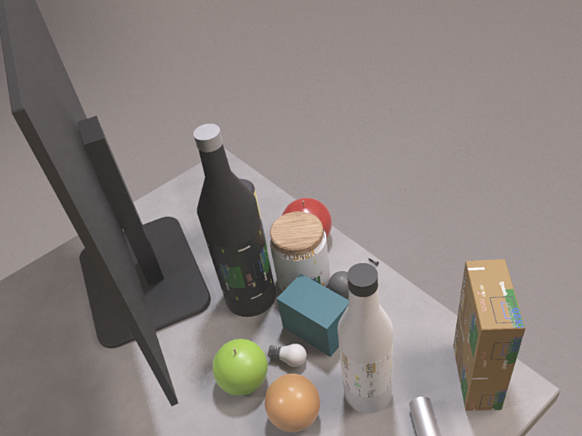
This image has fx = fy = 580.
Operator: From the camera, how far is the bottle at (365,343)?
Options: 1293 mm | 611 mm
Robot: 611 mm
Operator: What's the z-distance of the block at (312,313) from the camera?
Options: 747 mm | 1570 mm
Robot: 747 mm
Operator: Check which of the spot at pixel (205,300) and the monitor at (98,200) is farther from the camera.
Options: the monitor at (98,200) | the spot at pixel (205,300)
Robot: the spot at pixel (205,300)
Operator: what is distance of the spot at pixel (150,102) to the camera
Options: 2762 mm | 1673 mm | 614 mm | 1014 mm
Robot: 2762 mm
